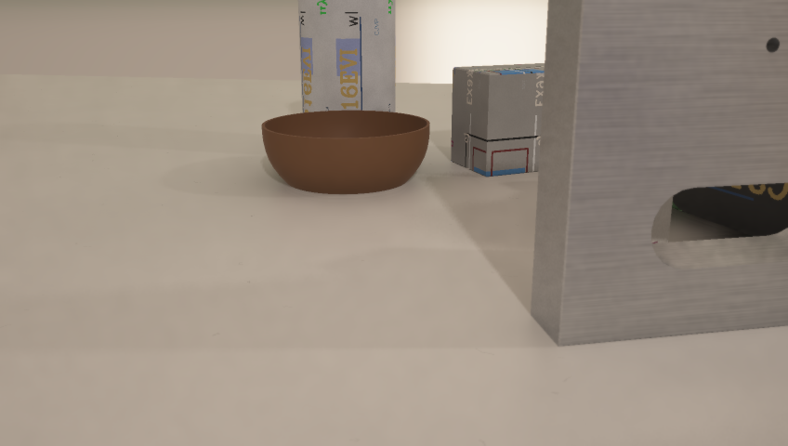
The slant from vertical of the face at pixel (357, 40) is 0°.
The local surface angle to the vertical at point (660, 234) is 0°.
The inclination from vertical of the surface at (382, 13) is 0°.
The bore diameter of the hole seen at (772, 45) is 0.4 centimeters.
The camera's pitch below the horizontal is 17°.
